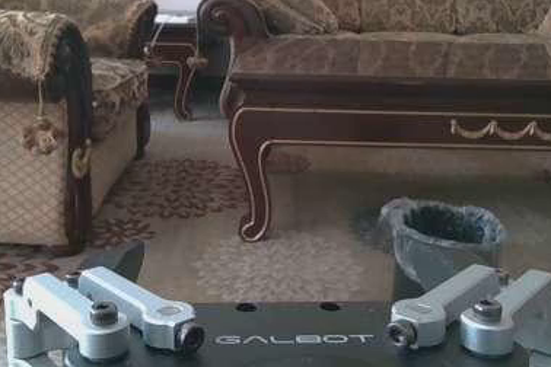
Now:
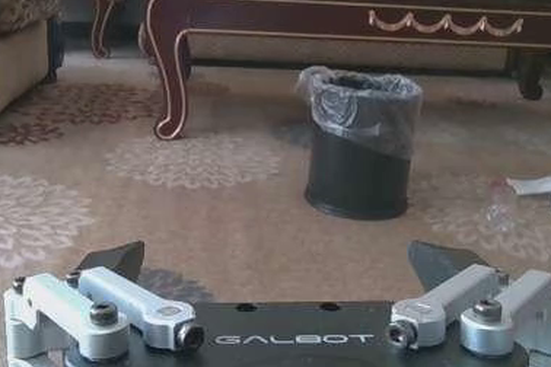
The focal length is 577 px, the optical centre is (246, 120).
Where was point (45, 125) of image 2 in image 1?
[137, 222]
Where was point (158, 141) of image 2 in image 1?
[243, 244]
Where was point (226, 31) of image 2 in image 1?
[308, 141]
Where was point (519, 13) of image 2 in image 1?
out of view
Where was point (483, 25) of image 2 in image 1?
out of view
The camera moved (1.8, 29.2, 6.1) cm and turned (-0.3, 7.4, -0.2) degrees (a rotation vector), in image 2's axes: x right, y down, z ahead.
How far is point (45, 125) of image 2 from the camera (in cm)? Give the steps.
Match in image 1: (137, 222)
Lens distortion: small
With the camera's turn undone = (137, 222) rotated by (0.3, -7.4, 0.2) degrees = (57, 222)
Disparity in y = 222 - 125 = 97 px
Pixels from centre = 222 - 120 = 102 px
Depth = (focal length · move down - pixels from centre · move ahead) / disparity = (577 · 29.2 - 102 · 6.1) / 97 = (16848.4 - 622.2) / 97 = 16226.2 / 97 = 167.3 cm
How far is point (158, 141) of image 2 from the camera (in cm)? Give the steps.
Match in image 1: (243, 244)
Lens distortion: small
With the camera's turn undone = (243, 244) rotated by (0.3, -7.4, 0.2) degrees = (168, 242)
Disparity in y = 242 - 141 = 101 px
Pixels from centre = 242 - 120 = 122 px
Depth = (focal length · move down - pixels from centre · move ahead) / disparity = (577 · 29.2 - 122 · 6.1) / 101 = (16848.4 - 744.2) / 101 = 16104.2 / 101 = 159.4 cm
